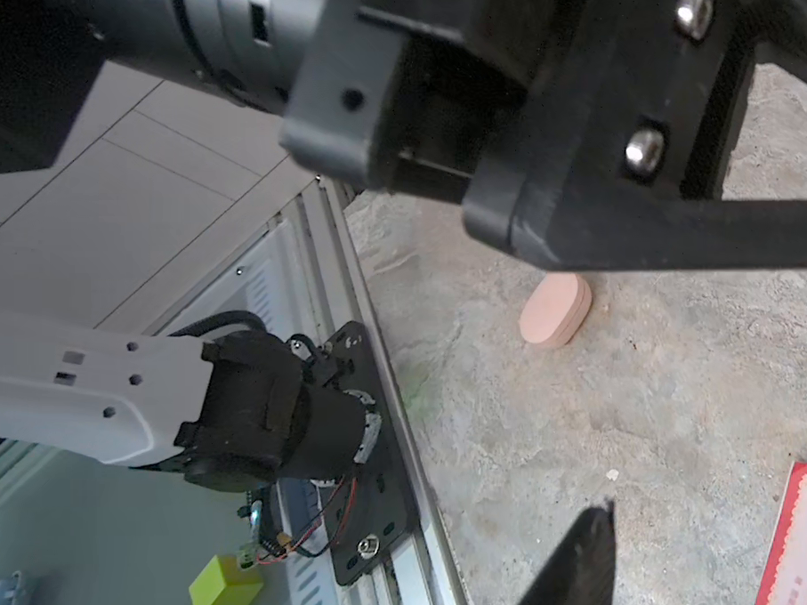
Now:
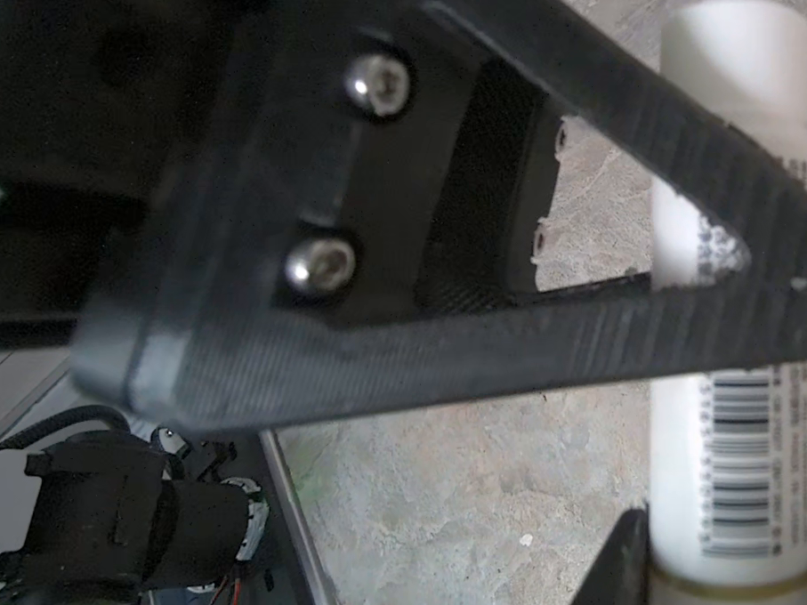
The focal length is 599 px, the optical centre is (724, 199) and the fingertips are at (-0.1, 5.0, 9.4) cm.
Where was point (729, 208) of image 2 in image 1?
out of view
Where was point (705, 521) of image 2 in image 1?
out of view
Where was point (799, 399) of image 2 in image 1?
out of view
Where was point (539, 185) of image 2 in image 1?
[737, 122]
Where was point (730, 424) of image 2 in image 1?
out of view
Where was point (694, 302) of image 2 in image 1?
out of view
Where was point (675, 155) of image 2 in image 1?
out of view
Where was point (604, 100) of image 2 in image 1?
out of view
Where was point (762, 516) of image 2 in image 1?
out of view
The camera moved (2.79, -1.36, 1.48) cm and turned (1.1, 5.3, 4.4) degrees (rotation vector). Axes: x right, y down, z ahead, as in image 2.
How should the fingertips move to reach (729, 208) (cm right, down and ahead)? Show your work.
Match in image 1: out of view, so can't triangulate
Depth ≈ 7.6 cm
Right of the camera = (x - centre x) × depth / focal length = (729 - 724) × 7.6 / 599 = 0.1 cm
Down from the camera = (y - centre y) × depth / focal length = (208 - 199) × 7.6 / 599 = 0.1 cm
From the fingertips = (right, down, depth) - fingertips = (0.1, 0.1, 7.6) - (-0.1, 5.0, 9.4) = (0.2, -4.9, -1.8) cm
Between the fingers? no
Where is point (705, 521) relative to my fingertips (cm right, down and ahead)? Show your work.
Match in image 1: out of view, so can't triangulate
Depth ≈ 7.9 cm
Right of the camera ≈ -0.2 cm
Down from the camera ≈ 4.0 cm
From the fingertips = (right, down, depth) - fingertips = (-0.2, 4.0, 7.9) - (-0.1, 5.0, 9.4) = (-0.1, -1.0, -1.5) cm
Between the fingers? maybe
